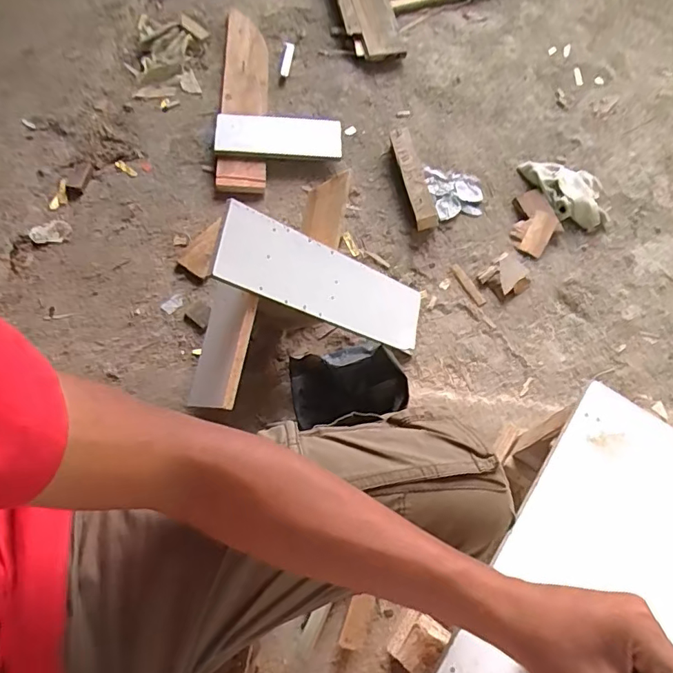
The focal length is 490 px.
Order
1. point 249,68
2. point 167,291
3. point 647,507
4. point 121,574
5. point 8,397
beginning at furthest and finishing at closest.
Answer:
point 249,68 → point 167,291 → point 647,507 → point 121,574 → point 8,397

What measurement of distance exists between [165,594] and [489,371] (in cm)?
67.2

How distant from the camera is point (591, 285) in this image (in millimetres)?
995

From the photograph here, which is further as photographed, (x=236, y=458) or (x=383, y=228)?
(x=383, y=228)

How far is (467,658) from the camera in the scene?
481 millimetres

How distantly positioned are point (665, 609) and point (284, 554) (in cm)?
42.5

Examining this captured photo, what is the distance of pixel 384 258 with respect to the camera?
1.004m

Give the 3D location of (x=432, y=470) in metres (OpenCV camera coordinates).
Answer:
(0.078, 0.109, 0.399)

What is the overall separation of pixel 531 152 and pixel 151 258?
866 millimetres

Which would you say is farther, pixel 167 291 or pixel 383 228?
pixel 383 228

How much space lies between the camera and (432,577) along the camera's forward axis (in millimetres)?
323

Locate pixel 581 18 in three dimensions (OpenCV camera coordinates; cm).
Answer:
(68.7, -89.2, 138.0)

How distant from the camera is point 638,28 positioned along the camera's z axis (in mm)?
1360

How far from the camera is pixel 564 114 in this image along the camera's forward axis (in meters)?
1.191

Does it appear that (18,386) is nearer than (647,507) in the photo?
Yes

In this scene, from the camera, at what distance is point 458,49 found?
1278mm

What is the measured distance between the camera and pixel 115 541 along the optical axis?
40.5 centimetres

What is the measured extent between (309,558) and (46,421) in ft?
0.626

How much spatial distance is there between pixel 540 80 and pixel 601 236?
18.48 inches

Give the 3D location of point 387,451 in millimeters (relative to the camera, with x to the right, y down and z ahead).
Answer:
(43, 97, 413)

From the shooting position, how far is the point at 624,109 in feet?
3.951

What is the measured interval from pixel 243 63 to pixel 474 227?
69.7cm

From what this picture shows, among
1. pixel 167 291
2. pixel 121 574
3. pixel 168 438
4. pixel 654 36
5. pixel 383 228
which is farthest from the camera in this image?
pixel 654 36
